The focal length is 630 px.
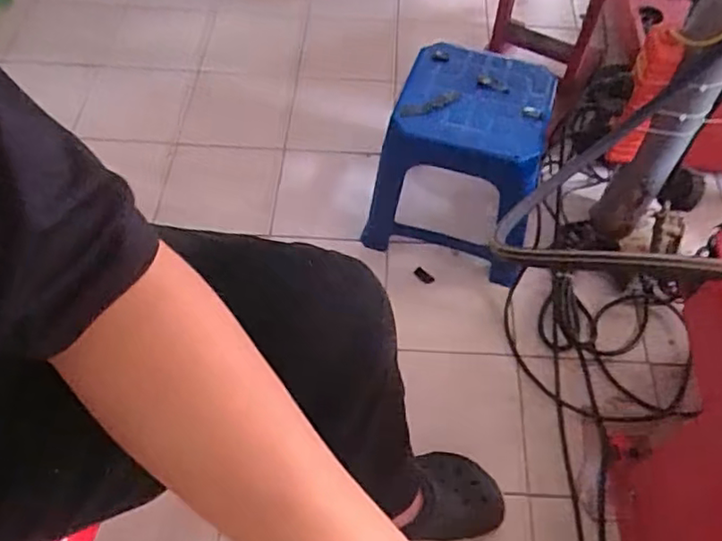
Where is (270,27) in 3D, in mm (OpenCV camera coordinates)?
(-208, -562, 1457)

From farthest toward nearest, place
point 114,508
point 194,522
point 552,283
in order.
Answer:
point 552,283 → point 194,522 → point 114,508

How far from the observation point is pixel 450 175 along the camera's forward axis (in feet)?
3.57

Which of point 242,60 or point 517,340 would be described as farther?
point 242,60

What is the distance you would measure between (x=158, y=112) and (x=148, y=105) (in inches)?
1.30

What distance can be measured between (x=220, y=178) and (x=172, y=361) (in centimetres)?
97.3

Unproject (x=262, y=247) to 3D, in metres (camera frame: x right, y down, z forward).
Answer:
(-0.067, -0.016, 0.437)

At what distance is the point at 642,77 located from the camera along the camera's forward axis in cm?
80.9

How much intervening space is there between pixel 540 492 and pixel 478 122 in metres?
0.52

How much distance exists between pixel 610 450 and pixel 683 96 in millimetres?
487

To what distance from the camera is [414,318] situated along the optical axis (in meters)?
1.00

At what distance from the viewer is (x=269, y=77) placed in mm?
1353

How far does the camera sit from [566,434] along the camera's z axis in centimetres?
89.8

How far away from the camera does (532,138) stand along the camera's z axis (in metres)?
0.88

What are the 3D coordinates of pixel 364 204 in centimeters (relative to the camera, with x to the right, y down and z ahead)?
(0.7, -12.9, 123.2)

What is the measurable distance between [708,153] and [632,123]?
344 mm

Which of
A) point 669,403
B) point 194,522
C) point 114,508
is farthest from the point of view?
point 669,403

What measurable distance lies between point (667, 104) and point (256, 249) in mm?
645

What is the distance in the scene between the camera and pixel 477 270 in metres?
1.04

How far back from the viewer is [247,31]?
1.46 m

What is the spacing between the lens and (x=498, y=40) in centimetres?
127.4

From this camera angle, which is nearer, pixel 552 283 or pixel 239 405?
pixel 239 405

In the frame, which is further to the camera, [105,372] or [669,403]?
[669,403]
